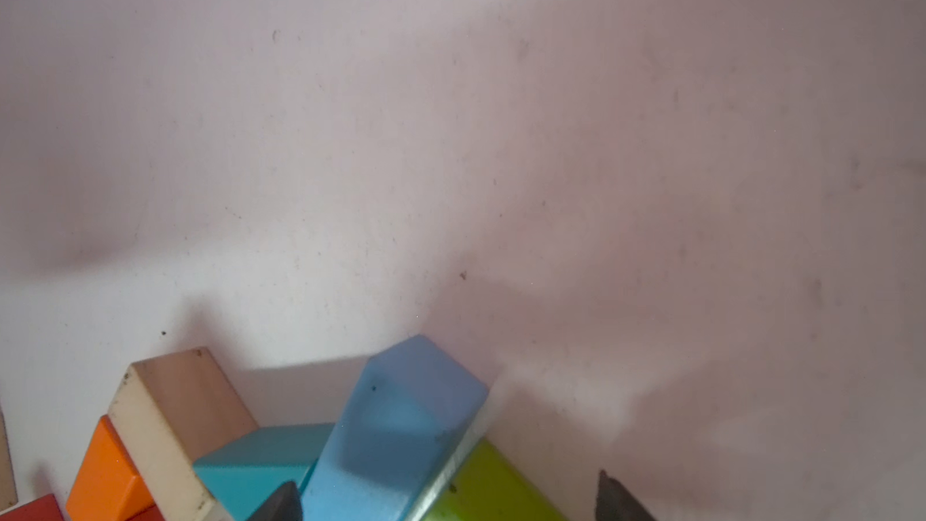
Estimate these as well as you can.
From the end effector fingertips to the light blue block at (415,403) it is 25 mm.
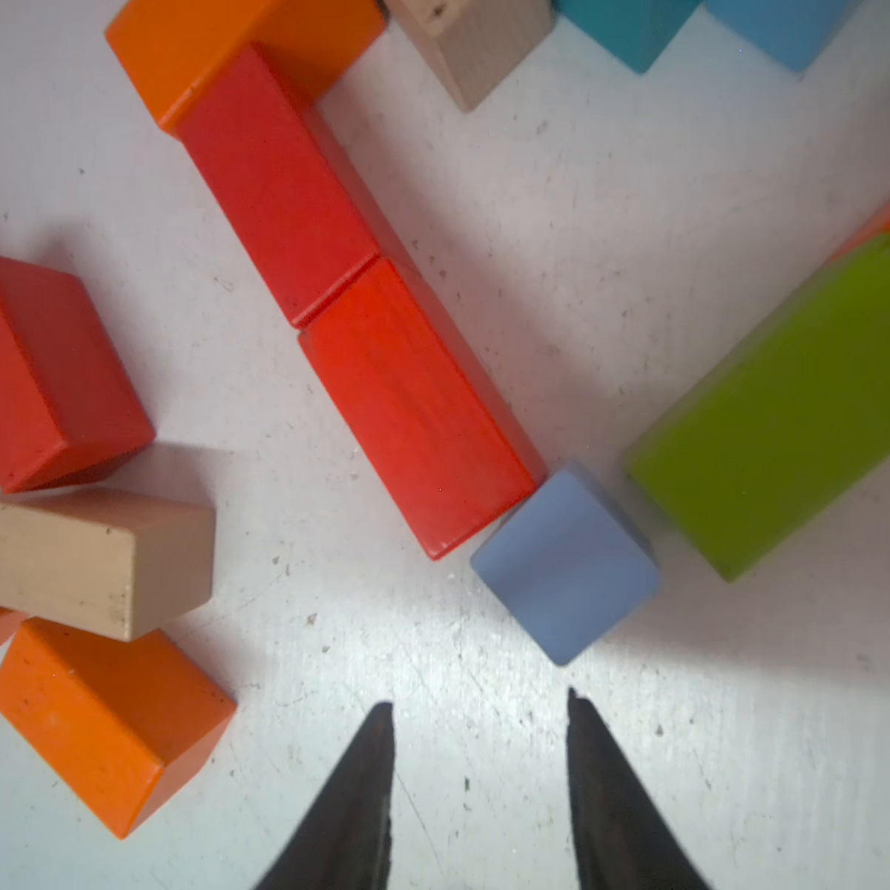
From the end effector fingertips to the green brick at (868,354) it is 98 mm.
